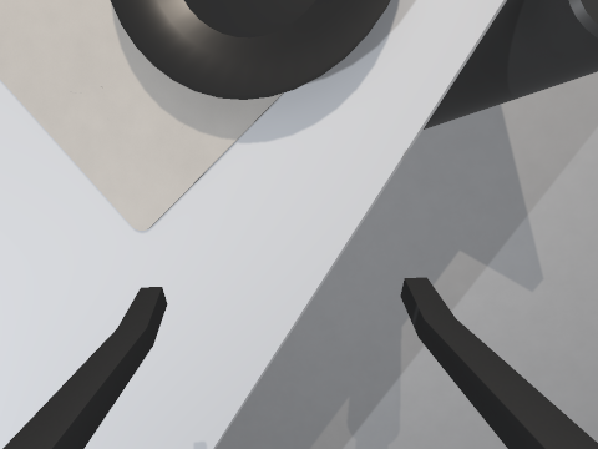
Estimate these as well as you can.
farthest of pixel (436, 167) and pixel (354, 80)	pixel (436, 167)
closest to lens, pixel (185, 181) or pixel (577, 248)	pixel (185, 181)
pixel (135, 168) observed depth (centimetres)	26
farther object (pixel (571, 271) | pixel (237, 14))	pixel (571, 271)
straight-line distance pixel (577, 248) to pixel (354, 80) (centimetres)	121
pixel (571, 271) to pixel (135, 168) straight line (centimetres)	132
